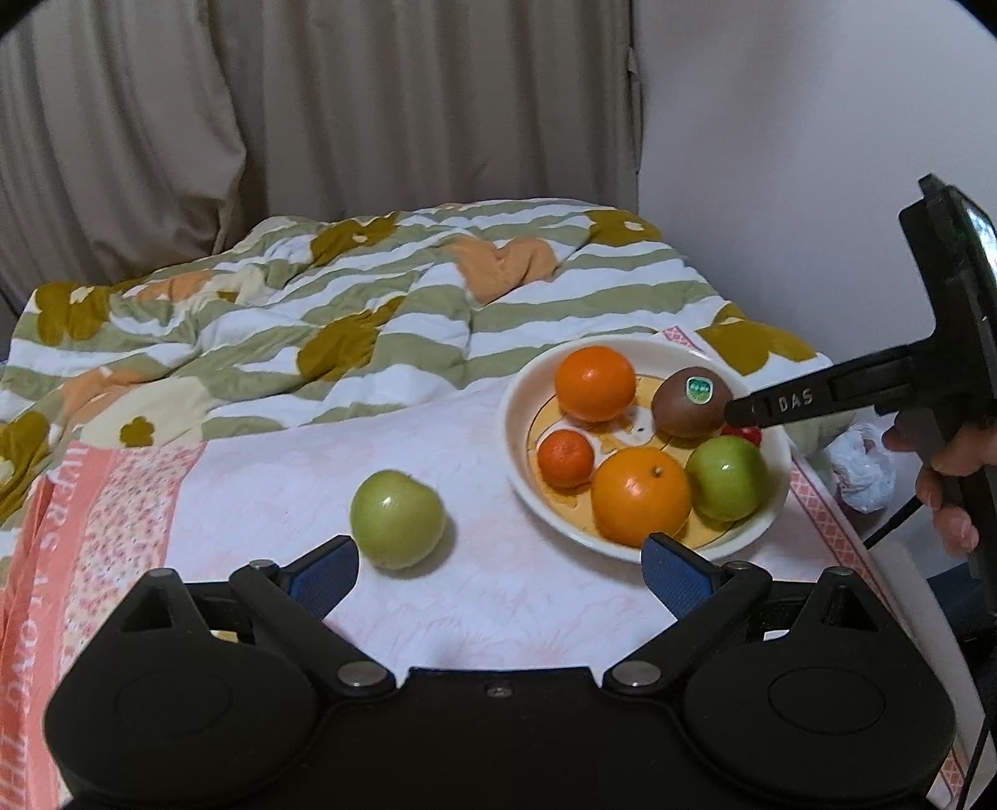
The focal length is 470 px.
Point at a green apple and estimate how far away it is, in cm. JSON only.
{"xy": [396, 516], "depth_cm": 24.2}
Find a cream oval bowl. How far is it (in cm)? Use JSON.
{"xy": [652, 356], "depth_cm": 35.7}
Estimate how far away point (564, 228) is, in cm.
94.2
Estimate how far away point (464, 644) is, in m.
0.233
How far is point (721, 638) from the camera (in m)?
0.073
